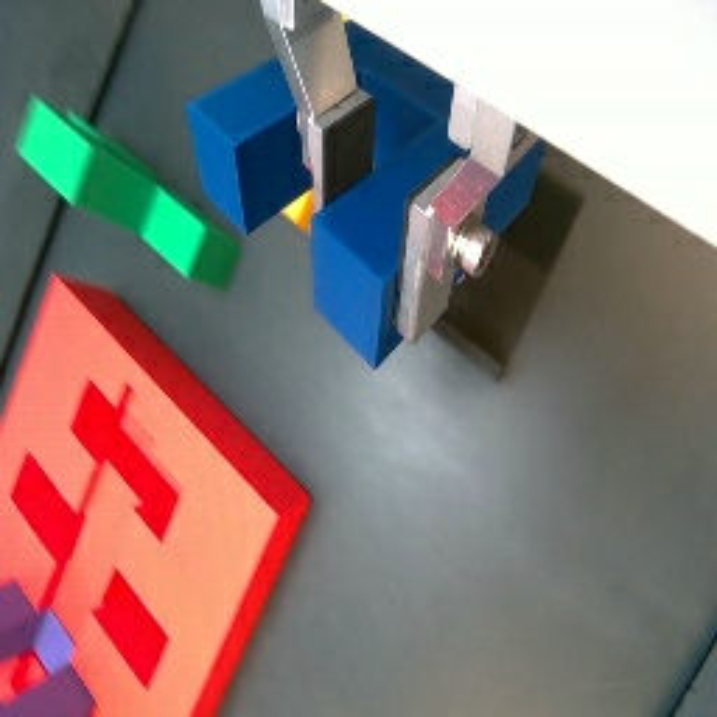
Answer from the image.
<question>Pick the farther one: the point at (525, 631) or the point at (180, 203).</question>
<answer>point at (180, 203)</answer>
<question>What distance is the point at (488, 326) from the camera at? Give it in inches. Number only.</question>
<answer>10.7</answer>
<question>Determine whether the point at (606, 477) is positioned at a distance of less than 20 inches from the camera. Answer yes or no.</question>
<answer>yes</answer>
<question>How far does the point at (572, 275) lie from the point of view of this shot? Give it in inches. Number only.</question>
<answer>10.4</answer>
